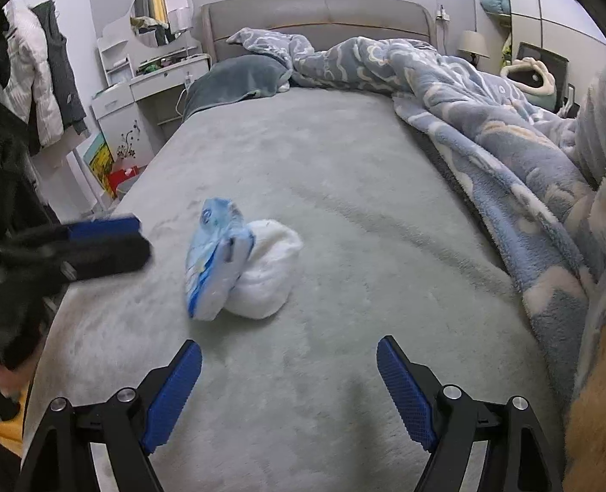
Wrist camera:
**Find the depth of the spot at pixel <147, 90>. In centimeters, please. Digits only.**
113.7

**Depth estimate for the spot at pixel <135, 371>, please. In centimeters, please. Digits only.**
13.4

**Is it the case that the spot at pixel <301, 72> lies farther from the camera than the spot at pixel <350, 278>? (Y/N)**
Y

**For the log: distance between the spot at pixel <135, 371> and the spot at pixel <301, 72>? In centimeters, please. Digits only.**
103.1

**farther from camera: the spot at pixel <473, 338> than the spot at pixel <252, 82>? (Y/N)**
N

**Please report the distance between the lens and the spot at pixel <203, 73>. In centimeters, please. Digits only.**
118.0

